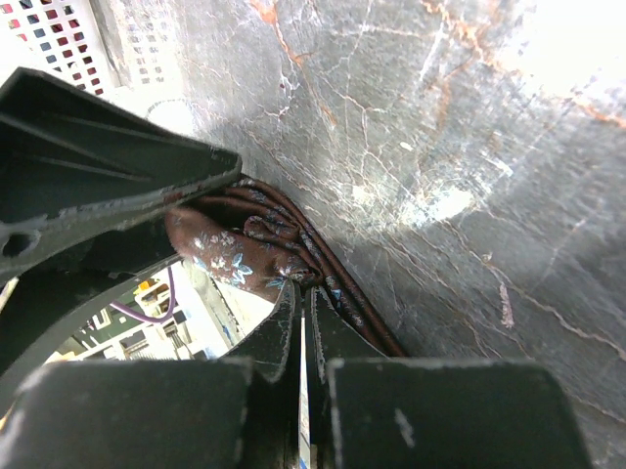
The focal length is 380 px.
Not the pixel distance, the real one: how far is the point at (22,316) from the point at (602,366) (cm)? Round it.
approximately 18 centimeters
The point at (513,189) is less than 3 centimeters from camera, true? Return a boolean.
false
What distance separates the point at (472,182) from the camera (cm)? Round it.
approximately 7 centimeters
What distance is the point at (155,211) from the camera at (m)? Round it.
approximately 0.14 meters
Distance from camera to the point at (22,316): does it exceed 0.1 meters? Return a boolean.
true
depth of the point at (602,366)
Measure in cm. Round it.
approximately 7 centimeters
